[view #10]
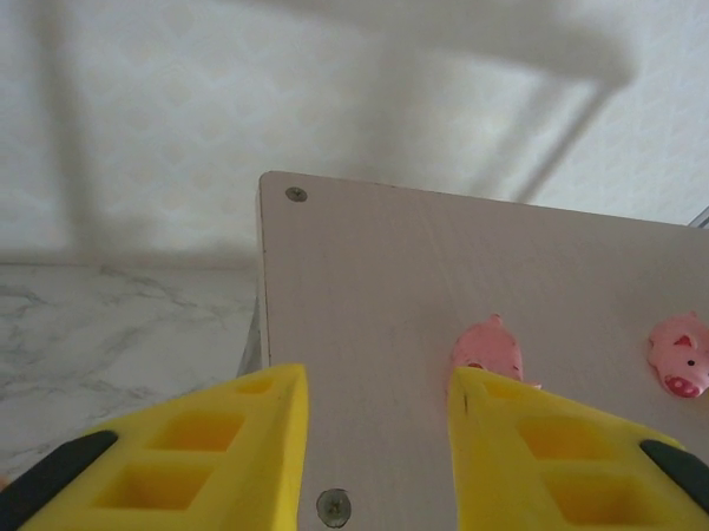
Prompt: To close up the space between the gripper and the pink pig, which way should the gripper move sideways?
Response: right

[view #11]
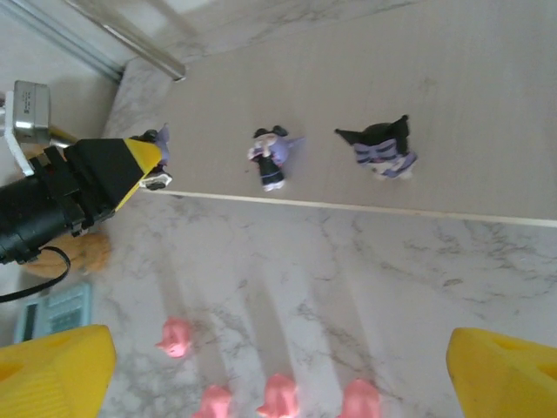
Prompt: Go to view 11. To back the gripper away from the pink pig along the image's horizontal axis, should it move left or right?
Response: right

